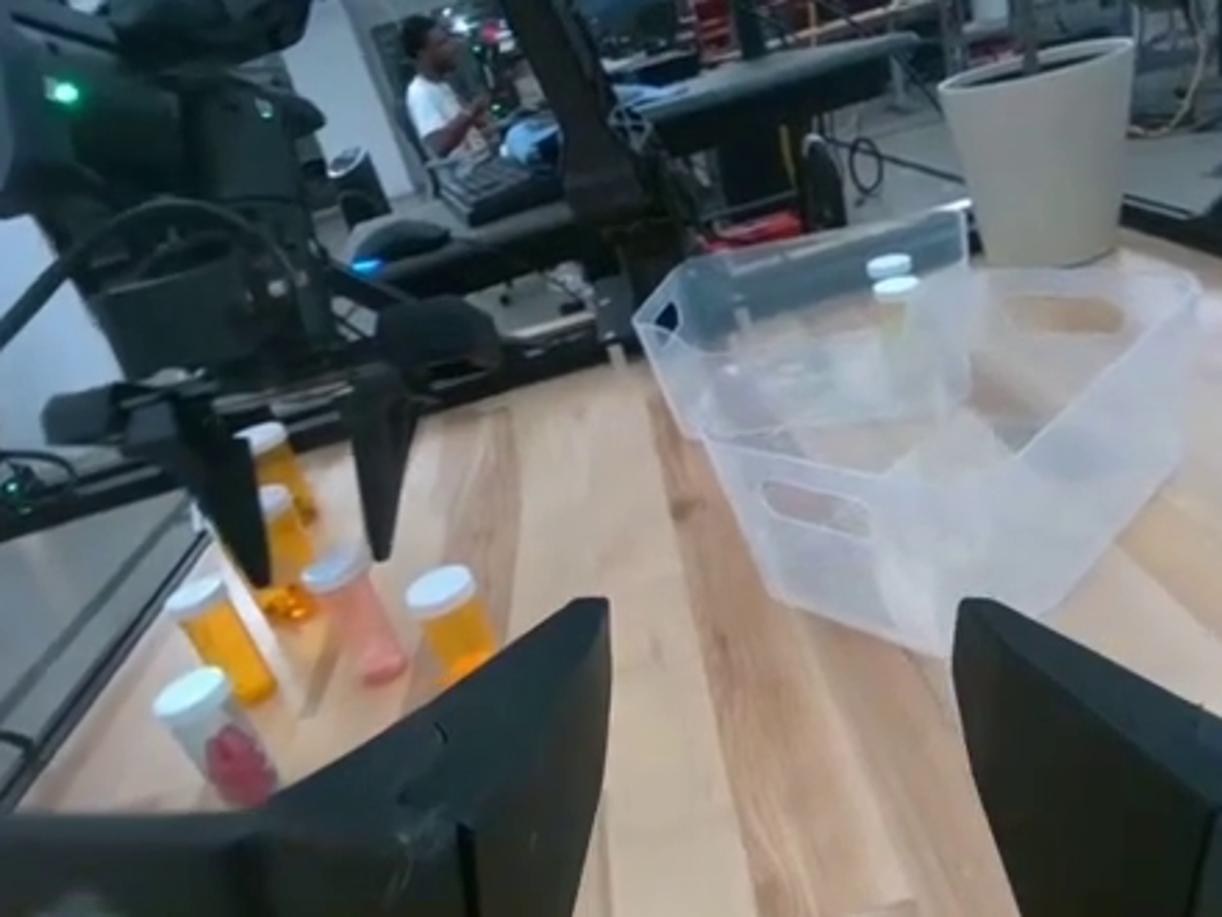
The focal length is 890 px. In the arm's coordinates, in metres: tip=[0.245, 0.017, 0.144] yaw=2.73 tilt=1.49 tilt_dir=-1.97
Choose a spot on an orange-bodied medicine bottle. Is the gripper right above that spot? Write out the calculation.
Orange-bodied medicine bottle: pixel (198, 607)
Spot straight below the gripper: below the picture
Offset right in the picture ≈ -0.280 m
Offset up in the picture ≈ 0.264 m
Picture right, in the arm's axes = (cos(yaw), sin(yaw)) = (cos(2.73), sin(2.73)) = (-0.916, 0.400)
Picture up, in the arm's axes = (-sin(yaw), cos(yaw)) = (-0.400, -0.916)
Move = offset right * picture right + offset up * picture up = -0.280 * (-0.916, 0.400) + 0.264 * (-0.400, -0.916) = (0.151, -0.354) m
Goal = tip + move = (0.245, 0.017) + (0.151, -0.354) = (0.396, -0.337) m
Distance to move = sqrt(0.151^2 + (-0.354)^2) = 0.385 m
Lined up (within 0.02 m)? 0.385 >= 0.02, so no
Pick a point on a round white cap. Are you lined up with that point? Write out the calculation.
Round white cap: pixel (445, 587)
Spot straight below the gripper: below the picture
Offset right in the picture ≈ -0.137 m
Offset up in the picture ≈ 0.214 m
Picture right, in the arm's axes = (cos(yaw), sin(yaw)) = (cos(2.73), sin(2.73)) = (-0.916, 0.400)
Picture up, in the arm's axes = (-sin(yaw), cos(yaw)) = (-0.400, -0.916)
Move = offset right * picture right + offset up * picture up = -0.137 * (-0.916, 0.400) + 0.214 * (-0.400, -0.916) = (0.040, -0.251) m
Goal = tip + move = (0.245, 0.017) + (0.040, -0.251) = (0.285, -0.234) m
Distance to move = sqrt(0.040^2 + (-0.251)^2) = 0.254 m
Lined up (within 0.02 m)? 0.254 >= 0.02, so no
